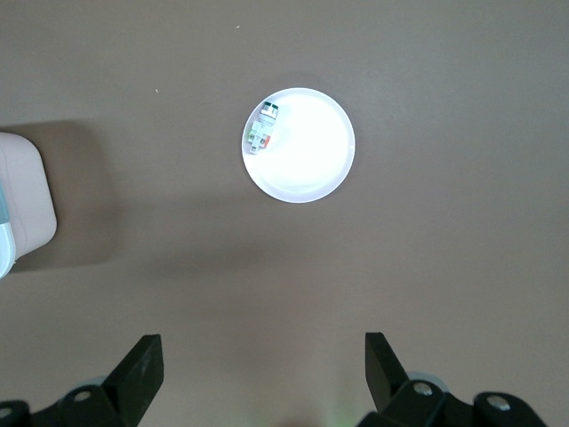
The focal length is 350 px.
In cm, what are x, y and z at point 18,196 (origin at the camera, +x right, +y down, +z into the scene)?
(-39.9, -2.8, 50.6)

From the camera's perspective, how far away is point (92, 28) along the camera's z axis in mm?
554

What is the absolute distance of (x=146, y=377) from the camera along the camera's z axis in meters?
0.132

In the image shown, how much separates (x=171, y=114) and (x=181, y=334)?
0.406 m

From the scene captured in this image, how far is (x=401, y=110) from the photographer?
0.565m

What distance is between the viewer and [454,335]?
639 mm

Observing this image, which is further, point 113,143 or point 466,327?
point 466,327

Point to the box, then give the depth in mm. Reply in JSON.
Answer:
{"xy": [22, 200], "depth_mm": 514}

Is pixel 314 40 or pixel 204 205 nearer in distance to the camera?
pixel 314 40

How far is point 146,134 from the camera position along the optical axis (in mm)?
584

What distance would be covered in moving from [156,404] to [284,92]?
0.646 metres

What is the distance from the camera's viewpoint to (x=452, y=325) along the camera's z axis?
63.5 centimetres

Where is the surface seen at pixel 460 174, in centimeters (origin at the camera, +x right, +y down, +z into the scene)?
(29.7, -6.8, 58.2)

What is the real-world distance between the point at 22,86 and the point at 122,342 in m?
0.486

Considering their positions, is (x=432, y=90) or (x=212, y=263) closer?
(x=432, y=90)

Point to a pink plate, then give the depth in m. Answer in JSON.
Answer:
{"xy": [311, 160], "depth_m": 0.581}

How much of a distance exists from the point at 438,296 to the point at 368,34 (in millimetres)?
468

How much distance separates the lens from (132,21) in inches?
21.67

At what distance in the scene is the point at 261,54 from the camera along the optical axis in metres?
0.555
